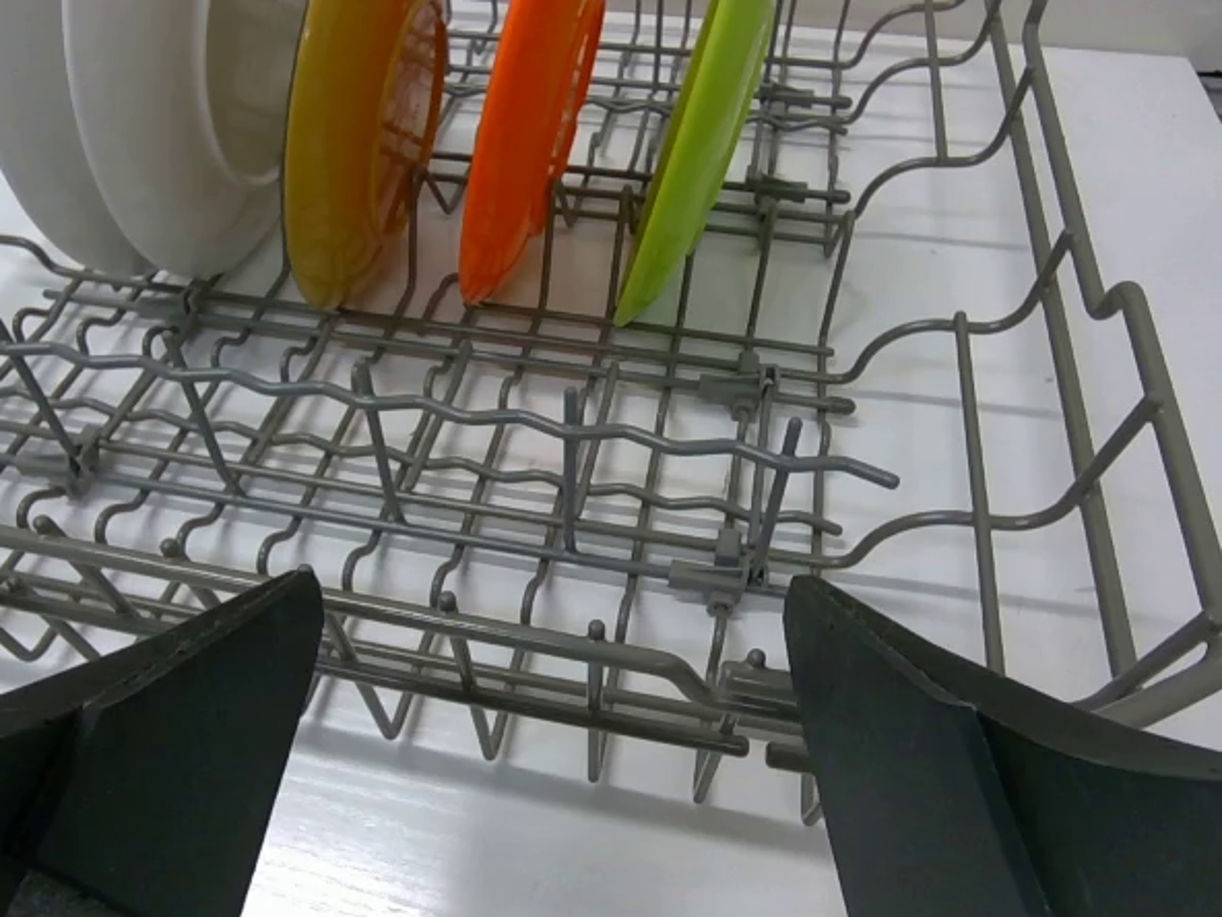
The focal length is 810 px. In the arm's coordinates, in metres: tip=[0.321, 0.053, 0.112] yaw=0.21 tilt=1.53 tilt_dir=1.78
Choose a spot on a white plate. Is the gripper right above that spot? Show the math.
White plate: at (9, 36)
Spot straight below the gripper: (569, 773)
Gap right in the picture ≈ -0.156 m
Gap up in the picture ≈ 0.165 m
Picture right, in the arm's axes = (cos(yaw), sin(yaw)) = (cos(0.21), sin(0.21)) = (0.978, 0.208)
Picture up, in the arm's axes = (-sin(yaw), cos(yaw)) = (-0.208, 0.978)
Move = gap right × picture right + gap up × picture up = -0.156 × (0.978, 0.208) + 0.165 × (-0.208, 0.978) = (-0.187, 0.129) m
New position = tip + move = (0.321, 0.053) + (-0.187, 0.129) = (0.134, 0.182) m
Distance to move = √((-0.187)² + 0.129²) = 0.227 m
Lined up (within 0.02 m)? 0.227 ≥ 0.02, so no
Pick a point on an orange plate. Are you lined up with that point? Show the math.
Orange plate: at (550, 36)
Spot straight below the gripper: (569, 773)
Gap right in the picture ≈ -0.003 m
Gap up in the picture ≈ 0.174 m
Picture right, in the arm's axes = (cos(yaw), sin(yaw)) = (cos(0.21), sin(0.21)) = (0.978, 0.208)
Picture up, in the arm's axes = (-sin(yaw), cos(yaw)) = (-0.208, 0.978)
Move = gap right × picture right + gap up × picture up = -0.003 × (0.978, 0.208) + 0.174 × (-0.208, 0.978) = (-0.039, 0.170) m
New position = tip + move = (0.321, 0.053) + (-0.039, 0.170) = (0.282, 0.223) m
Distance to move = √((-0.039)² + 0.170²) = 0.174 m
Lined up (within 0.02 m)? 0.174 ≥ 0.02, so no
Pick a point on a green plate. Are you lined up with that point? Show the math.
Green plate: at (711, 112)
Spot straight below the gripper: (569, 773)
Gap right in the picture ≈ 0.044 m
Gap up in the picture ≈ 0.152 m
Picture right, in the arm's axes = (cos(yaw), sin(yaw)) = (cos(0.21), sin(0.21)) = (0.978, 0.208)
Picture up, in the arm's axes = (-sin(yaw), cos(yaw)) = (-0.208, 0.978)
Move = gap right × picture right + gap up × picture up = 0.044 × (0.978, 0.208) + 0.152 × (-0.208, 0.978) = (0.011, 0.158) m
New position = tip + move = (0.321, 0.053) + (0.011, 0.158) = (0.332, 0.211) m
Distance to move = √(0.011² + 0.158²) = 0.158 m
Lined up (within 0.02 m)? 0.158 ≥ 0.02, so no
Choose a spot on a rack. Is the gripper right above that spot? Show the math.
Rack: at (133, 397)
Spot straight below the gripper: (569, 773)
Gap right in the picture ≈ -0.168 m
Gap up in the picture ≈ 0.140 m
Picture right, in the arm's axes = (cos(yaw), sin(yaw)) = (cos(0.21), sin(0.21)) = (0.978, 0.208)
Picture up, in the arm's axes = (-sin(yaw), cos(yaw)) = (-0.208, 0.978)
Move = gap right × picture right + gap up × picture up = -0.168 × (0.978, 0.208) + 0.140 × (-0.208, 0.978) = (-0.193, 0.102) m
New position = tip + move = (0.321, 0.053) + (-0.193, 0.102) = (0.128, 0.155) m
Distance to move = √((-0.193)² + 0.102²) = 0.218 m
Lined up (within 0.02 m)? 0.218 ≥ 0.02, so no
